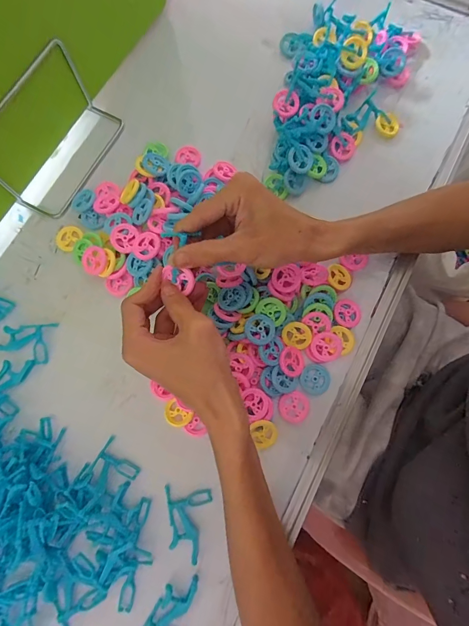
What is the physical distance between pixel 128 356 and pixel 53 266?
181 millimetres

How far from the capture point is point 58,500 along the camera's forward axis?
0.921 feet

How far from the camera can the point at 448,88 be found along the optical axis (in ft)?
1.338

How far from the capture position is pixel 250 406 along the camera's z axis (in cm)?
30.4

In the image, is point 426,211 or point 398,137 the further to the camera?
point 398,137

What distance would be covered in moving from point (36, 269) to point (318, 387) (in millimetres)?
327

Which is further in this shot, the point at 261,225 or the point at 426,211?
the point at 426,211

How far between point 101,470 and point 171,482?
0.067 meters

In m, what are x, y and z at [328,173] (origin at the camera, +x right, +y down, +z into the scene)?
(0.109, -0.162, 0.373)

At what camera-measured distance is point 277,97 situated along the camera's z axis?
1.210 ft

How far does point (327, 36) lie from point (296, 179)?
0.677 ft

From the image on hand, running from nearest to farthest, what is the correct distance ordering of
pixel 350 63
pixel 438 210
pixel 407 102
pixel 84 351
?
pixel 438 210 < pixel 84 351 < pixel 350 63 < pixel 407 102

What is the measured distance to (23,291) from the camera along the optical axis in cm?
34.5

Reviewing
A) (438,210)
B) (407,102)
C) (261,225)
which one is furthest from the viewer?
(407,102)

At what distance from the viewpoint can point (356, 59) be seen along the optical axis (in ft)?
1.201

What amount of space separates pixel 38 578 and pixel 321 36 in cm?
63.7

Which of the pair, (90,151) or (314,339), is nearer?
(314,339)

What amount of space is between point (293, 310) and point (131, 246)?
0.599 feet

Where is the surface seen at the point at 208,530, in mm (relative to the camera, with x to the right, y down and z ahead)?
(-23, 198, 292)

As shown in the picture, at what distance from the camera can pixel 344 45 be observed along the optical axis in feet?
1.181

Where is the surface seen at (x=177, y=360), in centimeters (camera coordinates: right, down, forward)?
(-4.0, 3.3, 22.6)

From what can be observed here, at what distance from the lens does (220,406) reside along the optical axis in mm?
229

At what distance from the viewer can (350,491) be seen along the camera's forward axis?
1.284ft
